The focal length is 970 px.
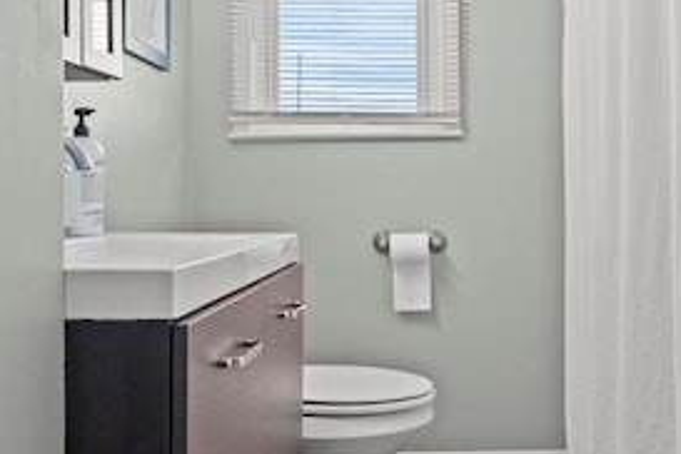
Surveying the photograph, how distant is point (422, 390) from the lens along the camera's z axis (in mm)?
2399

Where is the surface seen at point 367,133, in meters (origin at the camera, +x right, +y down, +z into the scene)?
(0.09, -0.29, 2.98)

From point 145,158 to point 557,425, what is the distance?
1.48 meters

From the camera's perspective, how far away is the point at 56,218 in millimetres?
1188

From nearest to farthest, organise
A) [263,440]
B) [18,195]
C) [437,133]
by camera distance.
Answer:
[18,195] < [263,440] < [437,133]

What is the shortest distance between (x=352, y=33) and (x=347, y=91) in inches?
7.0

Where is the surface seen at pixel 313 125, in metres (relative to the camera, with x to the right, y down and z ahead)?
(-0.08, -0.31, 2.99)

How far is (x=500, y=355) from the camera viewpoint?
117 inches

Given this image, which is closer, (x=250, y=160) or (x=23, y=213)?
(x=23, y=213)

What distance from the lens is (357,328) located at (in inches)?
118

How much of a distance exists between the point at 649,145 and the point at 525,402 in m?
1.55

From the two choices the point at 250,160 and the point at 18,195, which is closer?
the point at 18,195

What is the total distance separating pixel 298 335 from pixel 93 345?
85cm

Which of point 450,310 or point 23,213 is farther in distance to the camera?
point 450,310

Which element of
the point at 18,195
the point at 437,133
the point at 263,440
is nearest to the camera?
the point at 18,195

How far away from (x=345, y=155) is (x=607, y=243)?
1.24 meters

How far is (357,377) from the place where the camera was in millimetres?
2570

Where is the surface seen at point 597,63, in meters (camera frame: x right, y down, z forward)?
(0.55, -0.35, 2.03)

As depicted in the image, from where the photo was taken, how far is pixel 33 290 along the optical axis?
3.60 feet

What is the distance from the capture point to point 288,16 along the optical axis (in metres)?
3.02

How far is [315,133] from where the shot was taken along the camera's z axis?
2.98 meters

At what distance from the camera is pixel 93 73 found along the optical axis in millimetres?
2062

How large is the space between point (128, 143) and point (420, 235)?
36.8 inches
